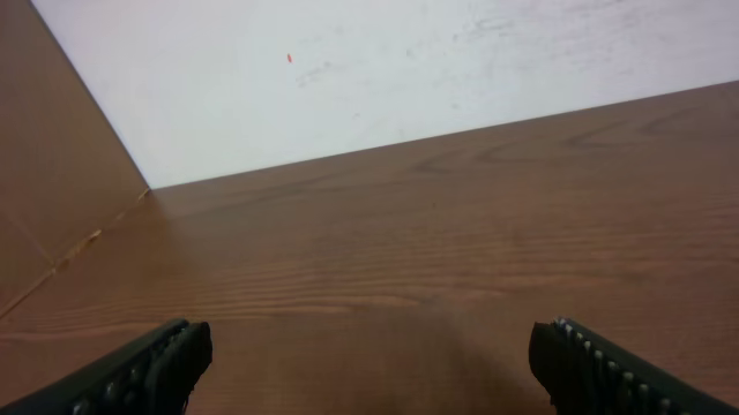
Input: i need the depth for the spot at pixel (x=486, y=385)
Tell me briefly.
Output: The spot at pixel (x=486, y=385) lies at roughly 24.7 centimeters from the camera.
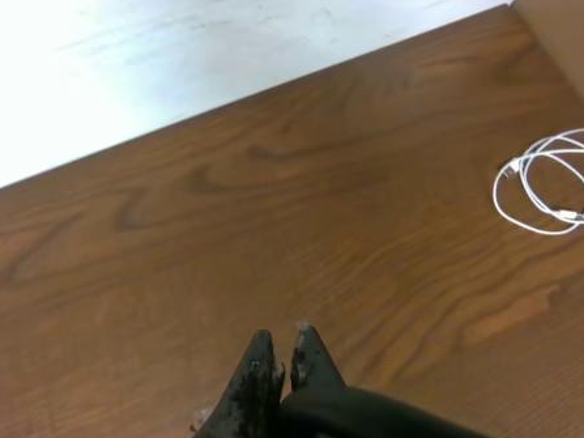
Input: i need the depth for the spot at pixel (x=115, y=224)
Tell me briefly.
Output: The spot at pixel (x=115, y=224) lies at roughly 45.8 centimeters from the camera.
